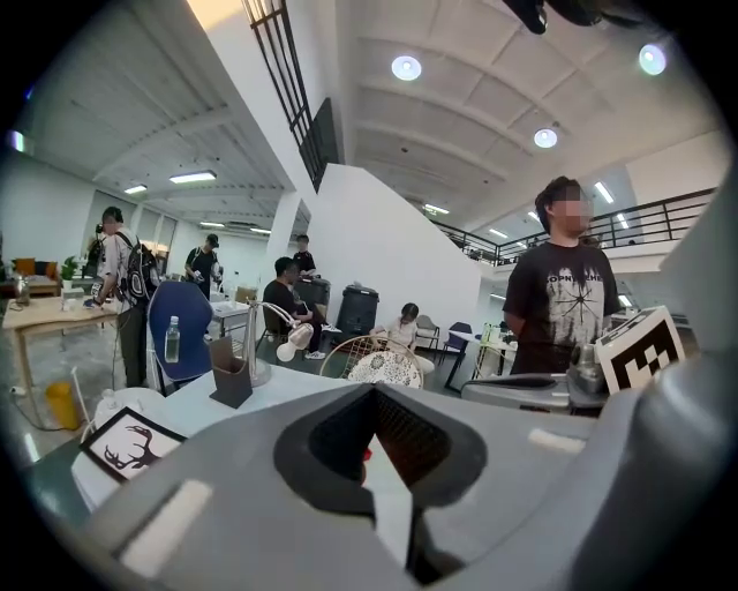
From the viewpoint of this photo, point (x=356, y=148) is 4.643 m away.
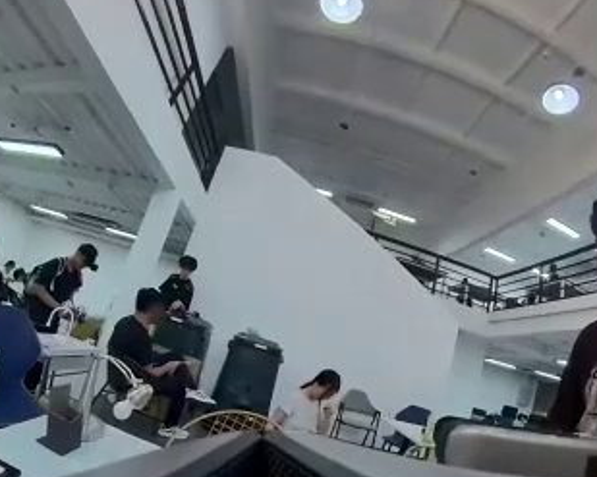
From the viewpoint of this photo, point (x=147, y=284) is 2.683 m away.
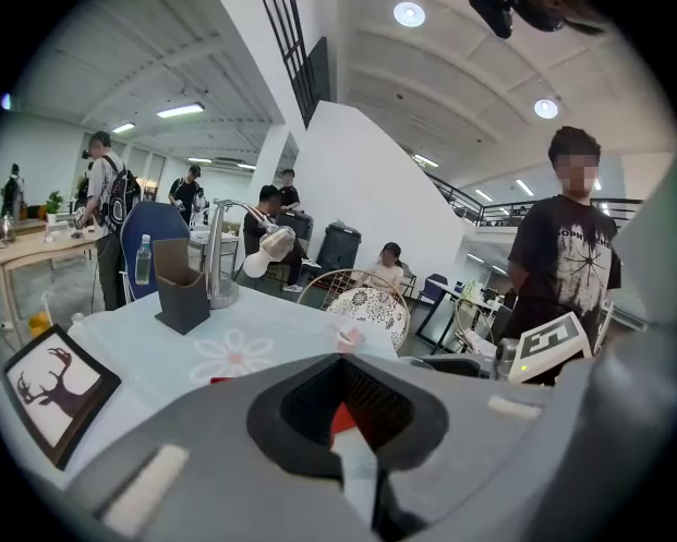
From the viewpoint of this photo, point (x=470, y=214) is 4.492 m away.
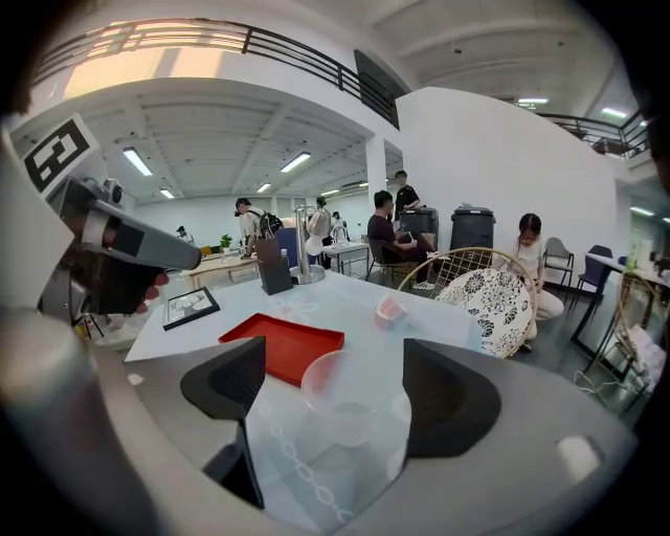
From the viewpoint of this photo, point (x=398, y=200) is 2.605 m away.
